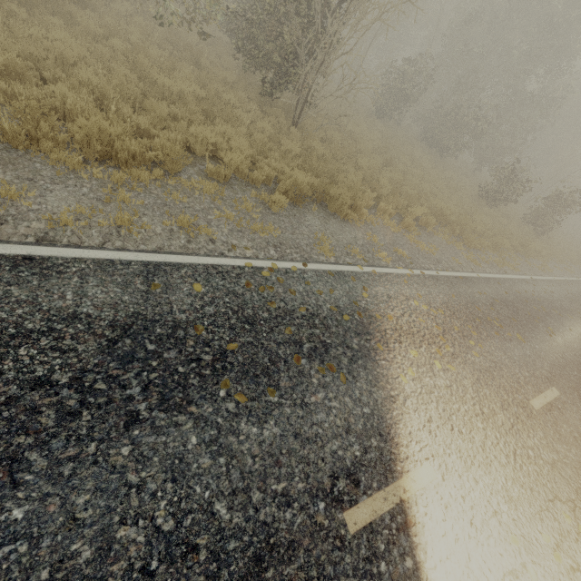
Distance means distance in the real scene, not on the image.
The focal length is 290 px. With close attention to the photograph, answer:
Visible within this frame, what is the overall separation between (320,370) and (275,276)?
179cm

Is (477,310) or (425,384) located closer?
(425,384)

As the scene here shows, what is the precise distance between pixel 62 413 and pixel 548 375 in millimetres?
9055

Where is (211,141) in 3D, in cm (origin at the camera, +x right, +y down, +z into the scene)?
(-186, -354, 689)

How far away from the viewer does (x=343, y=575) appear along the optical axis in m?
2.52

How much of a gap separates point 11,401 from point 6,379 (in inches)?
8.5

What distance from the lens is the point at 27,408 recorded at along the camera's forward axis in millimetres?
2342

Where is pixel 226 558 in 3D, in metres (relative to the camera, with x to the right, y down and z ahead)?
(-0.50, 2.08, 2.25)

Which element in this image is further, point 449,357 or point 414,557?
point 449,357

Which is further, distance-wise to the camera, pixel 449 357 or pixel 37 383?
pixel 449 357

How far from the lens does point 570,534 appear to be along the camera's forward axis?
13.0ft

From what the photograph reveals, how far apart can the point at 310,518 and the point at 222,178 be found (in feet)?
20.1

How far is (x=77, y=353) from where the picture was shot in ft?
9.10

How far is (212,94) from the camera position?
884cm

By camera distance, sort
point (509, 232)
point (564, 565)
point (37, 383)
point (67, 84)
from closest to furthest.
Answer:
1. point (37, 383)
2. point (564, 565)
3. point (67, 84)
4. point (509, 232)

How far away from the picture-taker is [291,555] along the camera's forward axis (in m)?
2.45

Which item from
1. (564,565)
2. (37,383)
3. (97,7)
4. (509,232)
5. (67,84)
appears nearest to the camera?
(37,383)

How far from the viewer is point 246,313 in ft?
13.3

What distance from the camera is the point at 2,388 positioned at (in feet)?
7.73

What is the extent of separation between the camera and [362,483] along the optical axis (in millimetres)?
3121

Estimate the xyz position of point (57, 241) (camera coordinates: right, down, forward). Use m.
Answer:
(-2.97, -0.63, 3.71)

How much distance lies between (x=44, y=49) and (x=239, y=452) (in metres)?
9.46

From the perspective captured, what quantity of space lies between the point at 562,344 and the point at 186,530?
1069 cm
